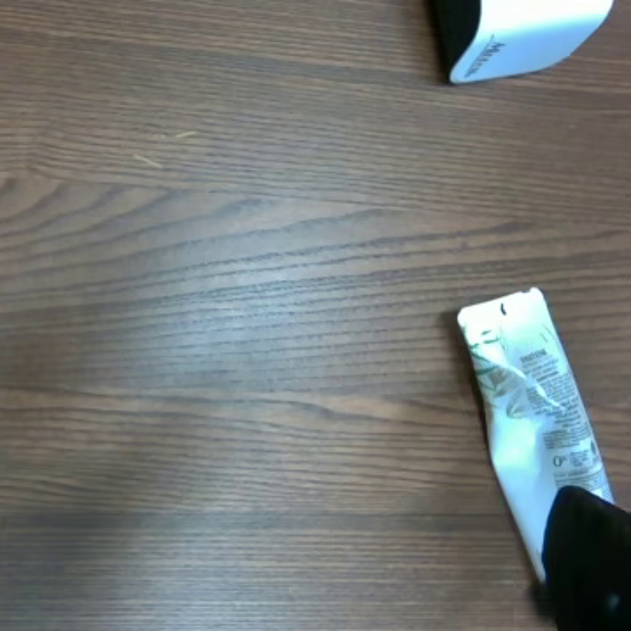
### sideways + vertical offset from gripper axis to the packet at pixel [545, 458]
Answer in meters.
right 0.203, down 0.173

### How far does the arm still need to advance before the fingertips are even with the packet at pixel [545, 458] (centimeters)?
22.2

